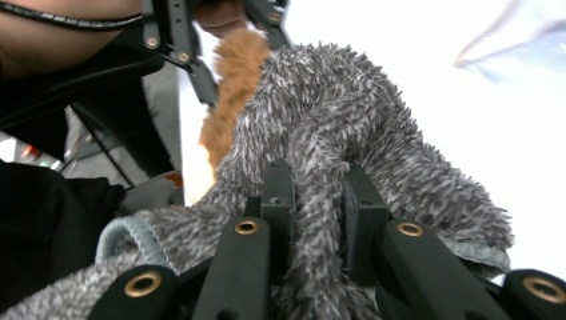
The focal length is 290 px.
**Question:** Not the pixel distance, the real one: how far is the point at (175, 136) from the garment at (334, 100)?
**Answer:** 125.2 centimetres

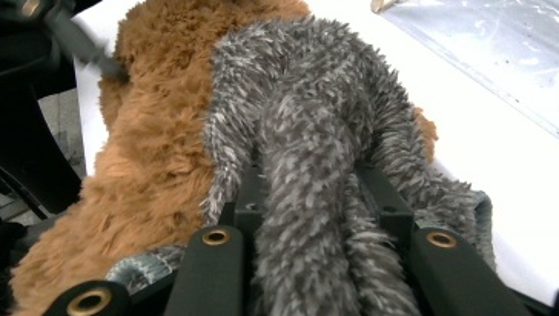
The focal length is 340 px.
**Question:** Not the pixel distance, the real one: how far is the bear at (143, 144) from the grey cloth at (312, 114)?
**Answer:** 8.6 centimetres

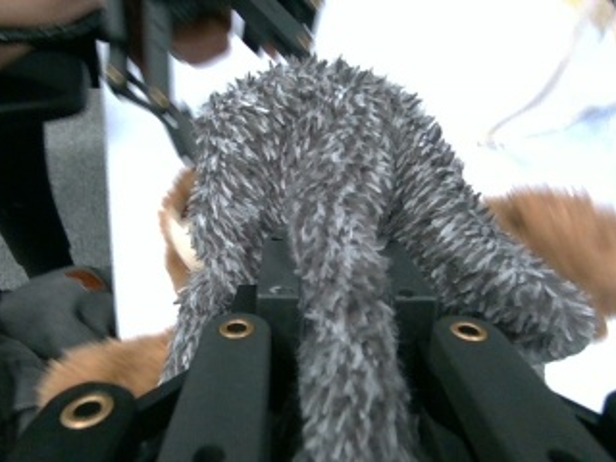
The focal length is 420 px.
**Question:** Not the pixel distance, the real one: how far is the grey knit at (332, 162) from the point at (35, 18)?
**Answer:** 33.4 centimetres

